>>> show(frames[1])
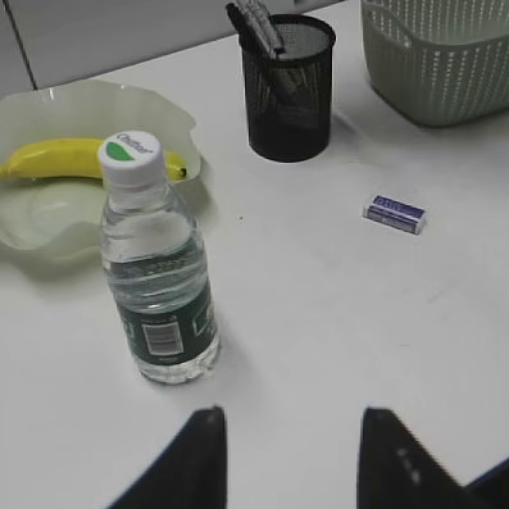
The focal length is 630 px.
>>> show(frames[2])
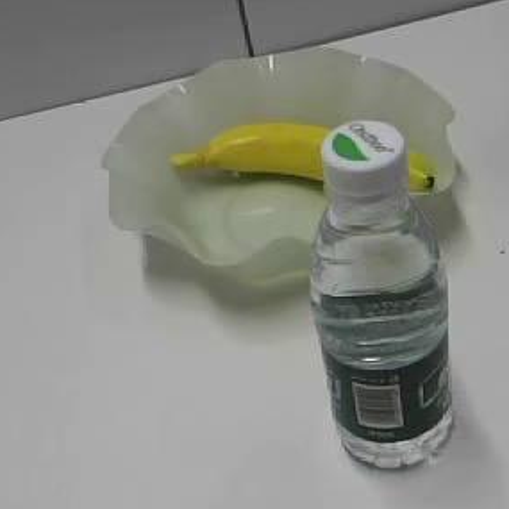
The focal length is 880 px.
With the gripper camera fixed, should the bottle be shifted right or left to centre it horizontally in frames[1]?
Right
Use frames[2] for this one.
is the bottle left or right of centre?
Right
